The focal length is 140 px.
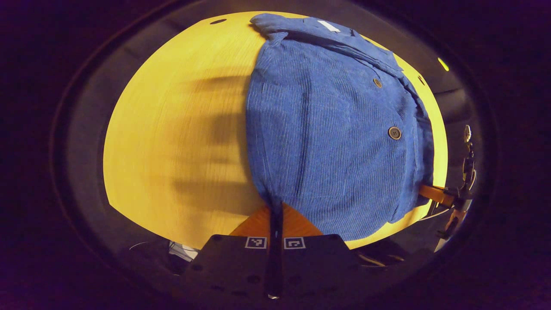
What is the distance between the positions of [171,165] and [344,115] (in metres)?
0.23

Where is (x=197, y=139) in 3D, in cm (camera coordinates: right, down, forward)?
(-9.4, -2.8, 14.6)

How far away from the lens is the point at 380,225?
0.14 metres

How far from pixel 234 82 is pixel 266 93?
0.174 feet

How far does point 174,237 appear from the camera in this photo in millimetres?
142

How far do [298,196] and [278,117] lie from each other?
0.10 meters

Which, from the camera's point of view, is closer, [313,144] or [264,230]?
[264,230]

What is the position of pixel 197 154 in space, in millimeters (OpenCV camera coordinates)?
(-93, -7, 146)

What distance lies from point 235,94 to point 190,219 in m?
0.20

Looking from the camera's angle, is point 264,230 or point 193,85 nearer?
point 264,230

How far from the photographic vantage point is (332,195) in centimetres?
13.9

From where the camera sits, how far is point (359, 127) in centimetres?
14.7

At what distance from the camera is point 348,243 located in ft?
0.48

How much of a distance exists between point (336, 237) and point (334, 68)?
227mm

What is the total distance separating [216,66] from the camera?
0.498 feet

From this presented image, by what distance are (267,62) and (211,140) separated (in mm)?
139

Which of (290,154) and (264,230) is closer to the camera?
(264,230)

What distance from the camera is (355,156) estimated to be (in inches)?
5.68

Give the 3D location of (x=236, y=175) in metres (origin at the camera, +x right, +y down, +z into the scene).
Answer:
(-0.043, 0.020, 0.146)

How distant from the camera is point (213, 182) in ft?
0.48

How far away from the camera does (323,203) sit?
0.14 meters
